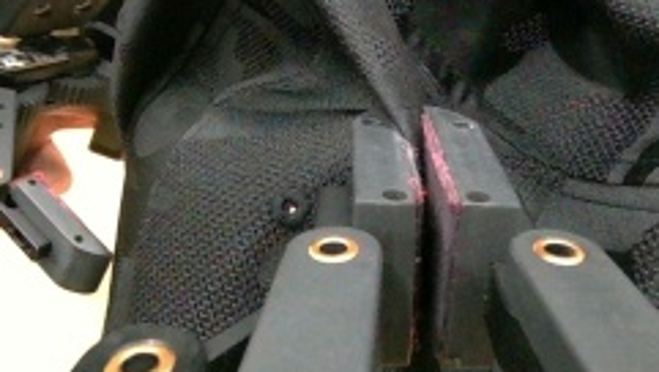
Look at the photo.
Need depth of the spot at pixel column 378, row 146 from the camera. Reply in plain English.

Looking through the camera, the spot at pixel column 378, row 146 is about 0.095 meters away.

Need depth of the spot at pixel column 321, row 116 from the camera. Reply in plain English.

Looking through the camera, the spot at pixel column 321, row 116 is about 0.109 meters away.

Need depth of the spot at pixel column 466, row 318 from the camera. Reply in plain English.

Looking through the camera, the spot at pixel column 466, row 318 is about 0.082 meters away.

